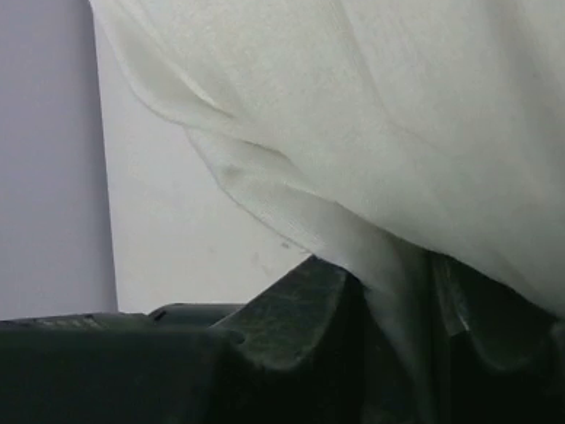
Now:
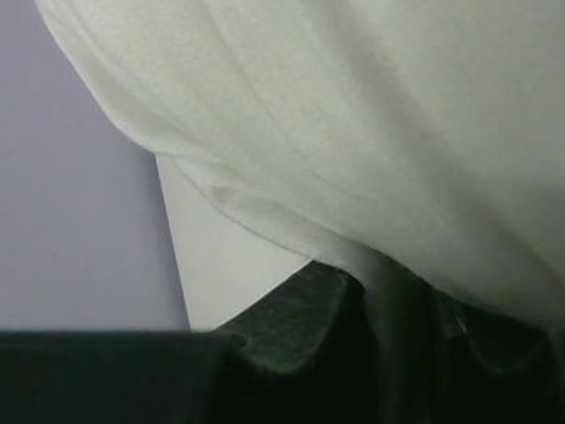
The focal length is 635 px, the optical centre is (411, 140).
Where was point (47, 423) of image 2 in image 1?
on the gripper
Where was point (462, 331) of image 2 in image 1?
on the gripper
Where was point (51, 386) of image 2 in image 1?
on the gripper
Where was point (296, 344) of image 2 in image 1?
on the gripper
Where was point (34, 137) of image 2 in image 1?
out of view
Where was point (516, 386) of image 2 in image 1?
on the gripper
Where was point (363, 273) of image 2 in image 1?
on the gripper
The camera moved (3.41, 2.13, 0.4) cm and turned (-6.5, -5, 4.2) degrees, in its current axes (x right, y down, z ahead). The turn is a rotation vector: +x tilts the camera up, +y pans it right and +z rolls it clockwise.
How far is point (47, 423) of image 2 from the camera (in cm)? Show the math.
Match in image 1: it moves with the camera, so can't triangulate
Estimated depth ~ 3.0 cm
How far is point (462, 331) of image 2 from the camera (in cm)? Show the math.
Match in image 1: it moves with the camera, so can't triangulate
Estimated depth ~ 7.9 cm
